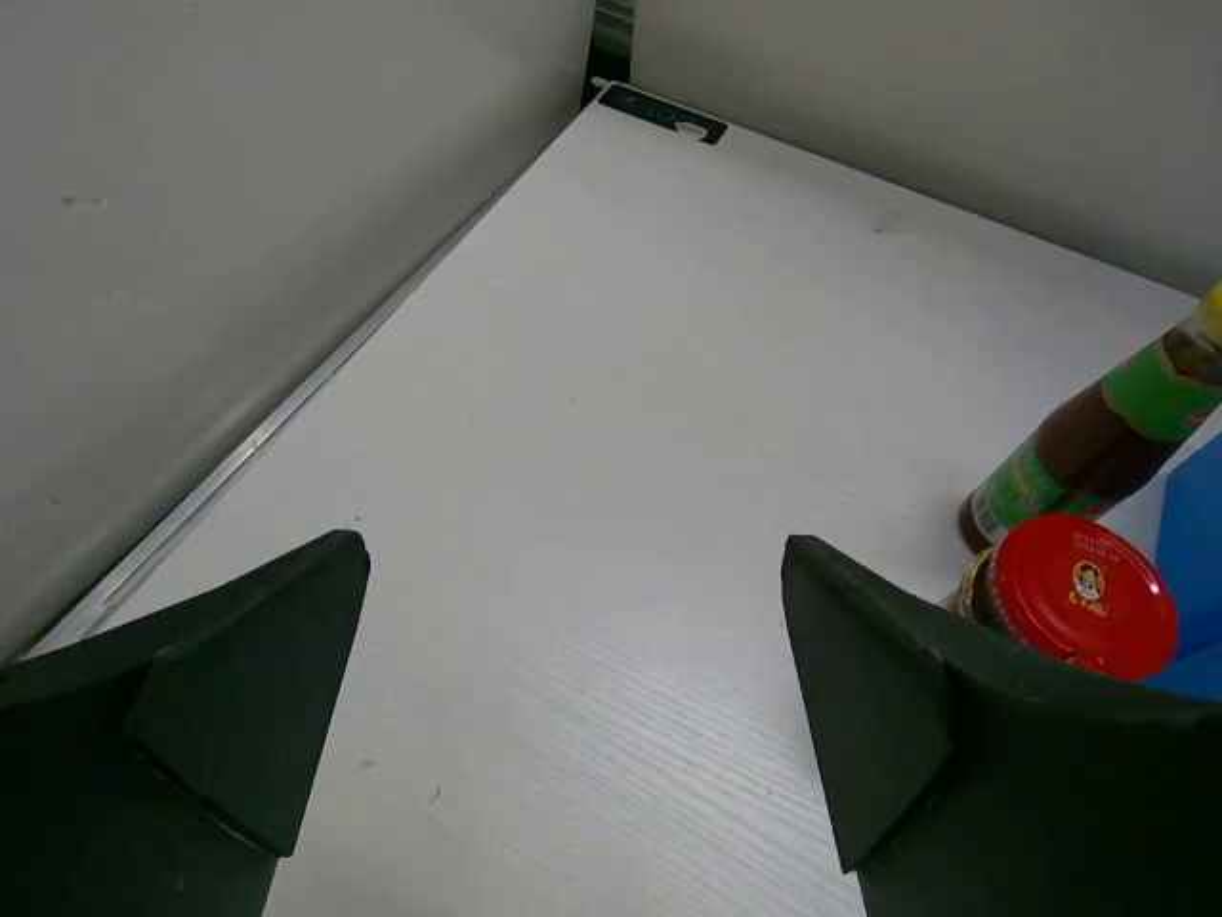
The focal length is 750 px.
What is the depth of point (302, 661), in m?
0.121
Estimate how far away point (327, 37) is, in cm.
39.9
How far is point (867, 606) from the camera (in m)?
0.102
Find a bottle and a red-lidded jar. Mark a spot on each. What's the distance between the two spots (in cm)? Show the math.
Bottle: at (1093, 453), depth ≈ 34.6 cm
Red-lidded jar: at (1062, 587), depth ≈ 27.1 cm
Offset across the image ≈ 7.9 cm
Depth offset = 34.6 - 27.1 = 7.5 cm
Distance = √(offset across the image² + depth offset²) = √(7.9² + 7.5²) = 10.9 cm
